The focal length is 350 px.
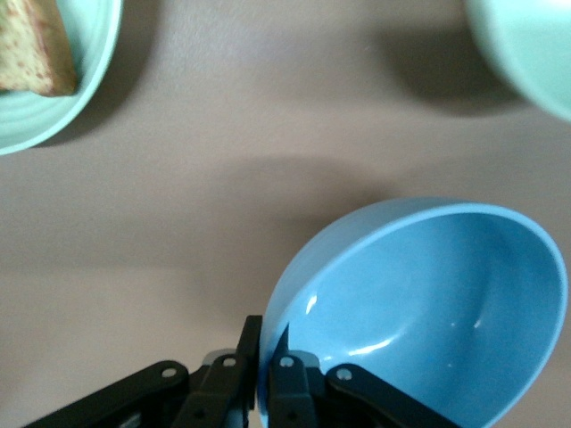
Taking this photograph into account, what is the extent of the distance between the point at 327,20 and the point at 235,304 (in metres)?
0.185

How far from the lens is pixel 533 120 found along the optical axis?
18.4cm

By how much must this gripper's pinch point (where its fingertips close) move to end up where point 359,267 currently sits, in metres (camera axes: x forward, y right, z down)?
(0.011, 0.047, -0.037)

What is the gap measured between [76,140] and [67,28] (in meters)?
0.058

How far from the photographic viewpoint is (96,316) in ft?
0.839

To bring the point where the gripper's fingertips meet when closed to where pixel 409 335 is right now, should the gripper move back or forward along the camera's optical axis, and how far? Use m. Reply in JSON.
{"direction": "forward", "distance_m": 0.026}

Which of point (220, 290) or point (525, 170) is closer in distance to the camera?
point (525, 170)

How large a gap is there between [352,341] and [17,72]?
0.701ft

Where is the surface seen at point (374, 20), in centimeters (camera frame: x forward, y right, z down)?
(16.6, 4.1, -9.6)

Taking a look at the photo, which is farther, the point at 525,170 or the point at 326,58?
the point at 525,170

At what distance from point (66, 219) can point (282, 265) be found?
14.2 centimetres

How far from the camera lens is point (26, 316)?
257mm

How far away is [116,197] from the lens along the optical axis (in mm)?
212

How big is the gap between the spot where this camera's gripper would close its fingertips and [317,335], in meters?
0.033

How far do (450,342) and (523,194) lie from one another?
3.86 inches

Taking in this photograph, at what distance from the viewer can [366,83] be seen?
0.586 feet

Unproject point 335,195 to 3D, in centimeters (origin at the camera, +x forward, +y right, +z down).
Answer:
(20.7, 2.8, -1.3)

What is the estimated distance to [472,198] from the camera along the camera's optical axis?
0.671 feet

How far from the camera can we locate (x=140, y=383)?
104 millimetres

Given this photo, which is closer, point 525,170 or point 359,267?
point 359,267

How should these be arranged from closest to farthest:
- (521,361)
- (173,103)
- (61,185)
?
(521,361), (173,103), (61,185)

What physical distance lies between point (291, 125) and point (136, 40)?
89 millimetres

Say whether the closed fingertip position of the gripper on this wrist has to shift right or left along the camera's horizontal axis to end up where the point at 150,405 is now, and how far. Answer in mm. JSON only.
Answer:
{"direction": "left", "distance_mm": 30}

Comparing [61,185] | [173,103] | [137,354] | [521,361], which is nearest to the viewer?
[521,361]

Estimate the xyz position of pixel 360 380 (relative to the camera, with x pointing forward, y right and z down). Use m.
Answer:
(0.107, 0.023, 0.051)

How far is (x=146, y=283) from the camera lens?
241 millimetres

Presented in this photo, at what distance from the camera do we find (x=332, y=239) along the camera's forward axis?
12.8cm
